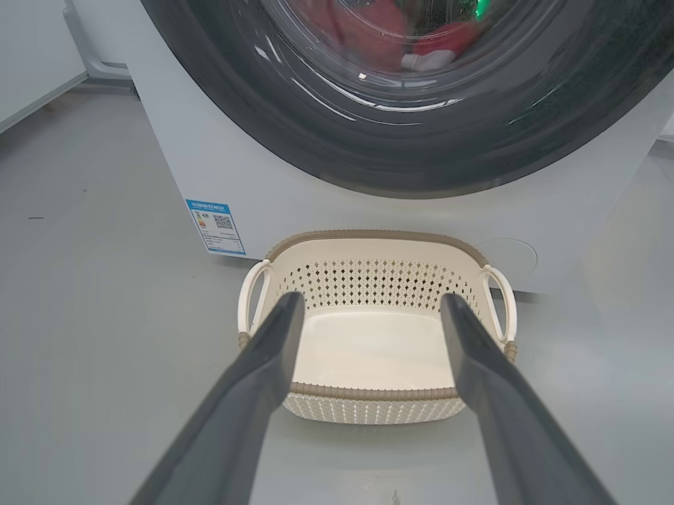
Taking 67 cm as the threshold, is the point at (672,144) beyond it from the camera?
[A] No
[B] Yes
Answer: [B]
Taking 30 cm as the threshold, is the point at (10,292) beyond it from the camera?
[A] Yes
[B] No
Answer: [A]
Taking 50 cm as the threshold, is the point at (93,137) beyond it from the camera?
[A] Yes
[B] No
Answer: [A]
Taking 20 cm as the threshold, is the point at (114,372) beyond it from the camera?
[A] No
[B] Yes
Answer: [B]
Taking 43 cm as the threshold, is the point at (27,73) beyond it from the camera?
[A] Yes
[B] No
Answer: [A]
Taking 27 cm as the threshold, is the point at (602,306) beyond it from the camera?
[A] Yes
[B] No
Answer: [A]
